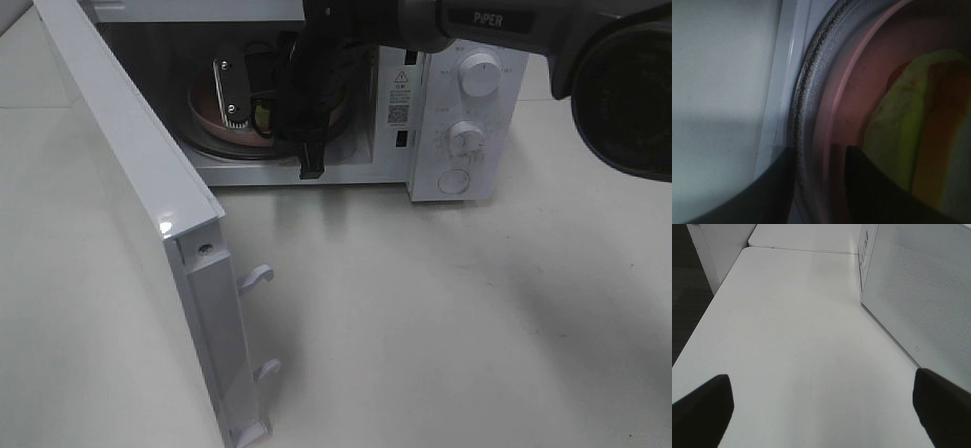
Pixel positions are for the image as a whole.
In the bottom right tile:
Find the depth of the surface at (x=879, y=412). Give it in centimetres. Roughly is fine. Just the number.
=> 38
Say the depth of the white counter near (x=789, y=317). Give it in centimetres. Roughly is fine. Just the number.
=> 50
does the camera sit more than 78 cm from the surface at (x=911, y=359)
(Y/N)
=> N
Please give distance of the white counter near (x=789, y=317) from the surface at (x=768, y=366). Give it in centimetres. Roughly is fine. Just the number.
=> 11
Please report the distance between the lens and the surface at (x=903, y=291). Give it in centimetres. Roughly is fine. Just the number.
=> 40
